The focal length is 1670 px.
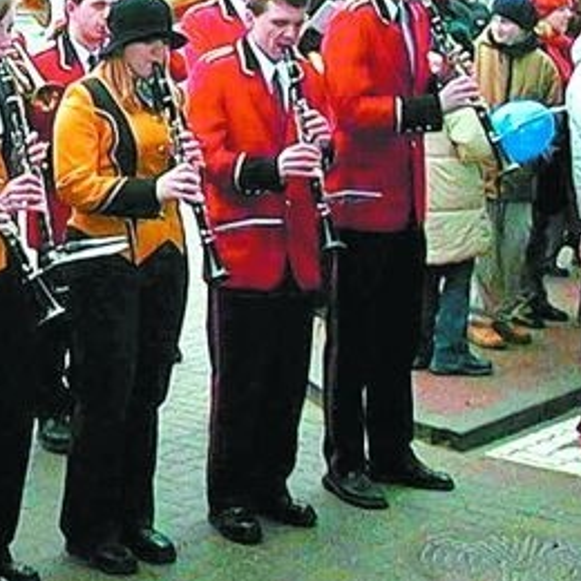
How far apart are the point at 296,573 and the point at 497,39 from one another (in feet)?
13.9

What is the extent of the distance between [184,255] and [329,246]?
657 mm

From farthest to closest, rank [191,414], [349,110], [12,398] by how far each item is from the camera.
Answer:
[191,414], [349,110], [12,398]

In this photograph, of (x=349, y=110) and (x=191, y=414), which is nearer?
(x=349, y=110)

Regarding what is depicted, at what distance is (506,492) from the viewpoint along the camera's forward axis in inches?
277

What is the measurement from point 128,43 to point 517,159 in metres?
3.49

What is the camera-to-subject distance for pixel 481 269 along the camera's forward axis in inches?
370

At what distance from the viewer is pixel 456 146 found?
8.46 metres

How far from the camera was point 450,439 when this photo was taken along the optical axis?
25.1 ft

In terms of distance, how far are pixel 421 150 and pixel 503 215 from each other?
266 cm

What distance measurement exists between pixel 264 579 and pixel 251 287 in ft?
3.37

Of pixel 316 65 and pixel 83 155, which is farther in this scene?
pixel 316 65

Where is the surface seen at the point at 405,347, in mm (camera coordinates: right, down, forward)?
(458, 225, 6807)

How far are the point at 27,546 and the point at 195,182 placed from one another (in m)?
1.57

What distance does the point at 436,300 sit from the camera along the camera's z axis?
8.89 meters

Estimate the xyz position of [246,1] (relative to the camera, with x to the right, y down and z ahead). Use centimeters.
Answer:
(-17, -115, 660)

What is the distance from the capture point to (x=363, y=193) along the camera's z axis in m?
6.55

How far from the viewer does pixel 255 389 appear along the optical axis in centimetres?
623

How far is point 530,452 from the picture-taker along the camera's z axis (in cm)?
765

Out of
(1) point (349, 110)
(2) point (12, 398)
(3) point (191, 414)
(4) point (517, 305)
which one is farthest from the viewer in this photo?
(4) point (517, 305)

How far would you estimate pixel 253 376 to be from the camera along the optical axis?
20.4 ft

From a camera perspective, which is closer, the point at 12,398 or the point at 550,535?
the point at 12,398

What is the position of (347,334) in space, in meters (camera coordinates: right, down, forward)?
(0.22, 0.17, 6.70)
